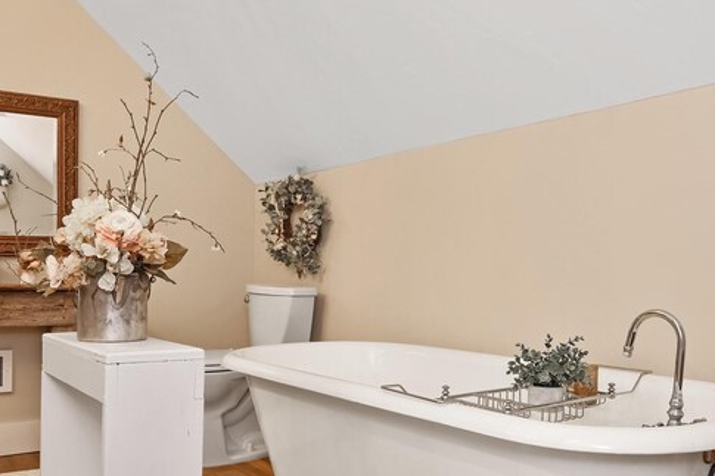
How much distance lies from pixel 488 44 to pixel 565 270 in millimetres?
802

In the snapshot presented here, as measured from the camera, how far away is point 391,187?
341 cm

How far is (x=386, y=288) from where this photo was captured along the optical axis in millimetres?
3441

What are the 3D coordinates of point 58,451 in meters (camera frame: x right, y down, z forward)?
(-0.85, 0.61, 2.20)

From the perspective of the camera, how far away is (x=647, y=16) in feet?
6.92

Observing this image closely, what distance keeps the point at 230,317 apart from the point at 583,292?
95.0 inches

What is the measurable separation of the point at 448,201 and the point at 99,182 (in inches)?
74.9

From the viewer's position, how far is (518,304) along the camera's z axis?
9.05ft

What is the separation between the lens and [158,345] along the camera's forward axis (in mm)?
1864

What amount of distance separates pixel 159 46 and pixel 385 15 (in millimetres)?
1623

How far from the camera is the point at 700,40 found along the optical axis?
208cm

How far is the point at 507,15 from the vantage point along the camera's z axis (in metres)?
2.39

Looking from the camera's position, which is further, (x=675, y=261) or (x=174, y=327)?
(x=174, y=327)

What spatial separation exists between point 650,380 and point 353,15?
1.65m

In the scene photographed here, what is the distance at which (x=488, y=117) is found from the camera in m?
2.84

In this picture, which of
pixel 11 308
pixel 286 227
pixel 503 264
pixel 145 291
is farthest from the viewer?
pixel 286 227

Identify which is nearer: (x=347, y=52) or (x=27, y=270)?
(x=27, y=270)

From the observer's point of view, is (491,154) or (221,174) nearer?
(491,154)

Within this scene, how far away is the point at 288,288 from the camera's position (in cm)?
385

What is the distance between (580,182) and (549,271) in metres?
0.33

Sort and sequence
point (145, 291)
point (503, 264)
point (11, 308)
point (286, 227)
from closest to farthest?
point (145, 291)
point (503, 264)
point (11, 308)
point (286, 227)

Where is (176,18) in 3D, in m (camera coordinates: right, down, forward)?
(-0.86, -1.04, 3.60)

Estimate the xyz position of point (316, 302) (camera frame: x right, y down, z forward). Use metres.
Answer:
(-0.21, 0.33, 3.94)
